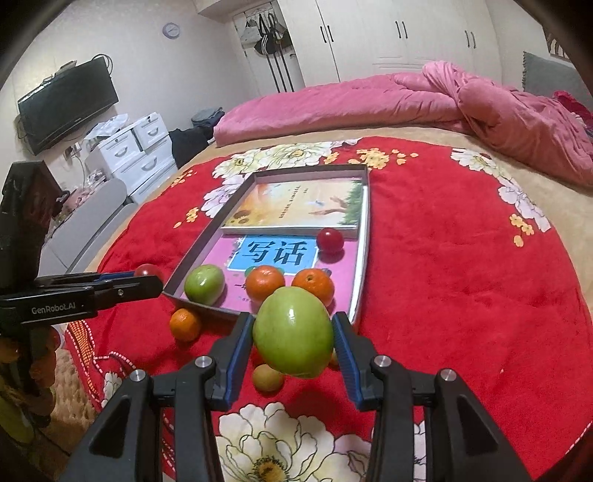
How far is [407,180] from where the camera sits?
32.7cm

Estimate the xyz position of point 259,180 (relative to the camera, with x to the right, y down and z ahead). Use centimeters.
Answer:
(-6.9, -15.9, 43.4)

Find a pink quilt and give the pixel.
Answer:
(482,107)

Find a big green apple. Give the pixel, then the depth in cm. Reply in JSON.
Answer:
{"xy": [294, 333], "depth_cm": 10.0}

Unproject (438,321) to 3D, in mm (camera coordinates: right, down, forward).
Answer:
(132, 57, 172)

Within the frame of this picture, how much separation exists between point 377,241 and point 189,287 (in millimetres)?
223

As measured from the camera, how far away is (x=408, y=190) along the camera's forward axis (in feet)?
1.02

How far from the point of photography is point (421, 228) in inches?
9.98

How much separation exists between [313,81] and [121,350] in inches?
111.86

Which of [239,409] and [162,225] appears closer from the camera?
[239,409]

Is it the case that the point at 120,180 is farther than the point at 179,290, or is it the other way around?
the point at 120,180

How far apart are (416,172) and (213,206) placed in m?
0.38

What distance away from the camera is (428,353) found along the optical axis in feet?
0.51

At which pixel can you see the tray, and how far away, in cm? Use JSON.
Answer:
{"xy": [208, 241], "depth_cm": 32.6}

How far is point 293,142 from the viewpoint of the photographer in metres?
0.62

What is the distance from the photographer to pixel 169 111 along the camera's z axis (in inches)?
63.87

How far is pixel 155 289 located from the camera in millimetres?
159

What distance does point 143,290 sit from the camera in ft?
0.49

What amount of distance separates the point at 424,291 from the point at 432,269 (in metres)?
0.03

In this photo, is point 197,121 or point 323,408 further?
point 197,121
